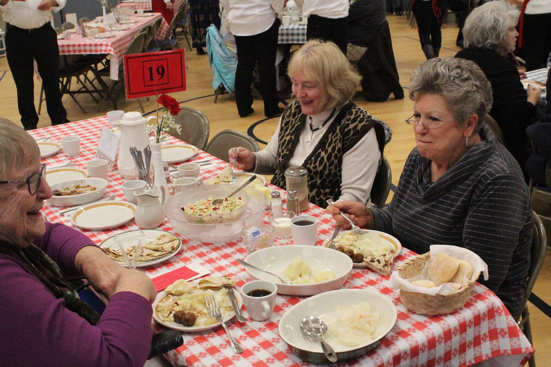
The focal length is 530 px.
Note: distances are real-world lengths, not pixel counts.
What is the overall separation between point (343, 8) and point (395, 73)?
1349mm

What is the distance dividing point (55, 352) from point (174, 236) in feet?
2.94

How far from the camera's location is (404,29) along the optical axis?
12758mm

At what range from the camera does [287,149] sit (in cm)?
277

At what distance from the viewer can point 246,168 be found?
2.89 m

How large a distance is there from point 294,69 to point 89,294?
152 cm

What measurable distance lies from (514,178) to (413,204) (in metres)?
0.41

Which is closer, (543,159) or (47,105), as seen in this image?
(543,159)

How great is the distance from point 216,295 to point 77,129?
7.88ft

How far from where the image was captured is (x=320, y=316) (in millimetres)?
1461

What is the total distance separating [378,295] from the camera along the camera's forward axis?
147 cm

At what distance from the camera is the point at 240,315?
1470mm

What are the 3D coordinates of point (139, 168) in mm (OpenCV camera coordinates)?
(-634, -70, 2459)

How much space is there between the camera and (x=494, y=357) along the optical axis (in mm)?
1584

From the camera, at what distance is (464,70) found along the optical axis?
1.86m

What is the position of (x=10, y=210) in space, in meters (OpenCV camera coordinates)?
(-0.63, 0.06, 1.25)

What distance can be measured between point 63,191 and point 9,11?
385cm

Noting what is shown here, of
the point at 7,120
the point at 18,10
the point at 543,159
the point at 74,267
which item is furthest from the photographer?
the point at 18,10

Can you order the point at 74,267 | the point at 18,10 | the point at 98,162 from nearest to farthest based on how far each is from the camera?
the point at 74,267
the point at 98,162
the point at 18,10

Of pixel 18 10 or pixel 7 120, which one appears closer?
pixel 7 120

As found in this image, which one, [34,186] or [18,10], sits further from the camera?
[18,10]

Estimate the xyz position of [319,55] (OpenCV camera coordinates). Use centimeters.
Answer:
(22, -62, 257)

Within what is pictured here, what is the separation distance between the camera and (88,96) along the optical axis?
805 cm
